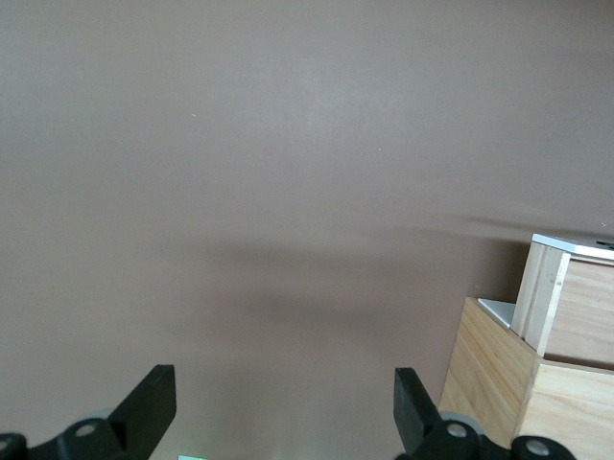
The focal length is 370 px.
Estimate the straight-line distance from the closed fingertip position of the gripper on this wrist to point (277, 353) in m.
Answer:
0.47

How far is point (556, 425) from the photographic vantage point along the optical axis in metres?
0.38

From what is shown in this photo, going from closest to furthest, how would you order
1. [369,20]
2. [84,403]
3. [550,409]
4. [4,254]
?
1. [550,409]
2. [369,20]
3. [4,254]
4. [84,403]

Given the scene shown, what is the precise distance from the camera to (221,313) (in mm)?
602

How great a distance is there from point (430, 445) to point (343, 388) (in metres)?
0.57

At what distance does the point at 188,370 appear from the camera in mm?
624

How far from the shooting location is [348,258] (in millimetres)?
581

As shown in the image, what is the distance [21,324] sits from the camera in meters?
0.61

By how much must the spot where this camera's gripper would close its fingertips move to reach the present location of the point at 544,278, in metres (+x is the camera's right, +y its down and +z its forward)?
(0.280, -0.011, 0.260)

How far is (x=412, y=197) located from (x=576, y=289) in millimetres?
237

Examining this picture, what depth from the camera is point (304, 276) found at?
58.8cm

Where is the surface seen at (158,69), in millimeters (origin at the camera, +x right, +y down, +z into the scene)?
(-217, -237, 530)

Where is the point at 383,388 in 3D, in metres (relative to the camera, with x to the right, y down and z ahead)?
(0.124, 0.263, 0.629)

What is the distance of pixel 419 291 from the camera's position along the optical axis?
0.59m

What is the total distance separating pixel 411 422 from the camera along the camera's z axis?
12.5 cm

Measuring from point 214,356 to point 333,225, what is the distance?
0.973ft

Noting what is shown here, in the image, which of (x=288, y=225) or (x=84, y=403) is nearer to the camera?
(x=288, y=225)

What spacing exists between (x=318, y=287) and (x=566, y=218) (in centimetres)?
39.6

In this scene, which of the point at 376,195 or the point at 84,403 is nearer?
the point at 376,195

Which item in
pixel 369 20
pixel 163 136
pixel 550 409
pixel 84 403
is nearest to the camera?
pixel 550 409

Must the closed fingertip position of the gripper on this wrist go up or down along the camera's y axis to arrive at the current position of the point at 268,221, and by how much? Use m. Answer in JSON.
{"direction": "up", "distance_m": 0.081}

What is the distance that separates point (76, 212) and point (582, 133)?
0.77m

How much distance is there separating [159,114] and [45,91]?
170 millimetres

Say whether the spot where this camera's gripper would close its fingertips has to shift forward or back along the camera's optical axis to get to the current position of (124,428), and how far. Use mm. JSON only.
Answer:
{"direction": "back", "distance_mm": 51}

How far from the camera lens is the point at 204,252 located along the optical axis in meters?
0.58

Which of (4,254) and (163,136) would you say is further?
(4,254)

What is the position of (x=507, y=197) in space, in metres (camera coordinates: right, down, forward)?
(0.300, -0.055, 0.561)
